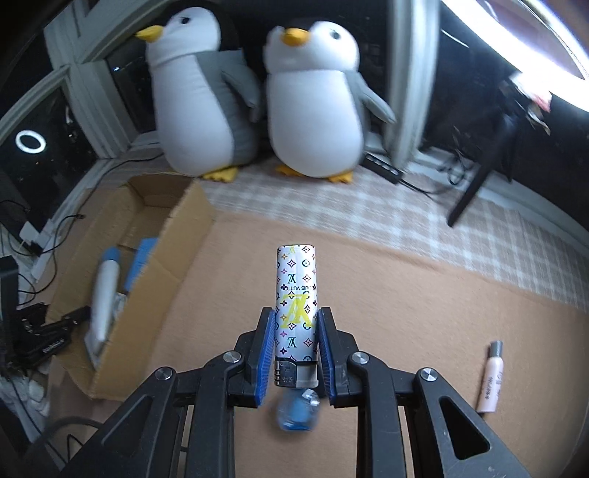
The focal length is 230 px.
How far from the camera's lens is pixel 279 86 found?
200mm

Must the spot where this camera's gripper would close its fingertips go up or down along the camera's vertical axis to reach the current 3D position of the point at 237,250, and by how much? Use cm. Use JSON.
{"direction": "up", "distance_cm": 4.1}

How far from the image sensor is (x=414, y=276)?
0.21 meters

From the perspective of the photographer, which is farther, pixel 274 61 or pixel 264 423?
pixel 274 61

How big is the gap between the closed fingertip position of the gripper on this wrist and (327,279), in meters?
0.09

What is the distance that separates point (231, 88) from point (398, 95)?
8.58 inches

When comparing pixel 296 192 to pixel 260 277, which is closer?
pixel 260 277

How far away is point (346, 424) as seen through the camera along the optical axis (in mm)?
147

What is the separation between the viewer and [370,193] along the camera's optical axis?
0.28 metres

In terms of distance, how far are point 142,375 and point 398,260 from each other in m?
0.30

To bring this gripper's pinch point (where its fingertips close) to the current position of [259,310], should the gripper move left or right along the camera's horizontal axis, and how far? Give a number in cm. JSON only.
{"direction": "left", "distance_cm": 3.6}

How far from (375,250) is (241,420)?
0.697ft

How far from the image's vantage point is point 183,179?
23.6 centimetres

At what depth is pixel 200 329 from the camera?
0.20 meters

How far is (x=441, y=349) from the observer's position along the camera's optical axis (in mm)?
167

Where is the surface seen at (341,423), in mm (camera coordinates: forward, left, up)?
(148, -38, -139)

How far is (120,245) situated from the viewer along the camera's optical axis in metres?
0.27

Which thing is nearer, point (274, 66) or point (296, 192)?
point (274, 66)

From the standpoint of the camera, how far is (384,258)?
22.3 centimetres

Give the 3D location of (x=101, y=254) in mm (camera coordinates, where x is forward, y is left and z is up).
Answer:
(245, 288, 1)

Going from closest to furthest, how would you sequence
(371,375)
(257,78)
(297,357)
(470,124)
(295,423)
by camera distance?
(371,375)
(297,357)
(295,423)
(470,124)
(257,78)

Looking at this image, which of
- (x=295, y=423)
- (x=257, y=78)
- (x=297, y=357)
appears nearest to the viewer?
(x=297, y=357)

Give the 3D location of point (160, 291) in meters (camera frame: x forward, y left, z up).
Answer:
(0.194, 0.134, -0.035)

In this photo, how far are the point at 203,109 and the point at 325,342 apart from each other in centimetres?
29.8

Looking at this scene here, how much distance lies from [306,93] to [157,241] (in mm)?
209

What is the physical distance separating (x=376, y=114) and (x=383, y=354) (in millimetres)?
250

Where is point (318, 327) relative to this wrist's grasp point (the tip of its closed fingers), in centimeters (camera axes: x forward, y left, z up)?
(-2.2, -1.0, 0.1)
